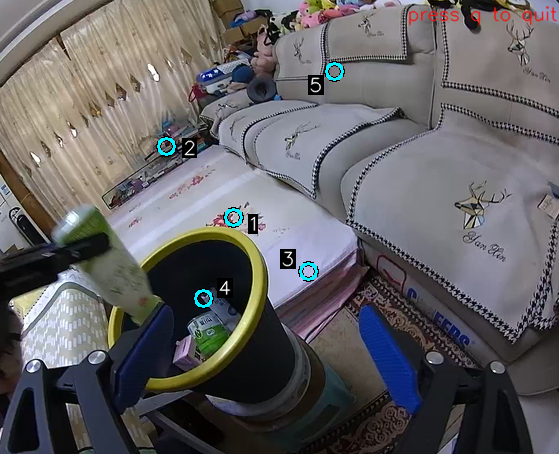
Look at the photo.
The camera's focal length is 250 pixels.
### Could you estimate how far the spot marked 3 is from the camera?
Its depth is about 84.7cm.

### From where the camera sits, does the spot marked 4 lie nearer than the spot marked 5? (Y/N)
Y.

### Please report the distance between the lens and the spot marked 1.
125.5cm from the camera.

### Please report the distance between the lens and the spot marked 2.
It's 234.9cm away.

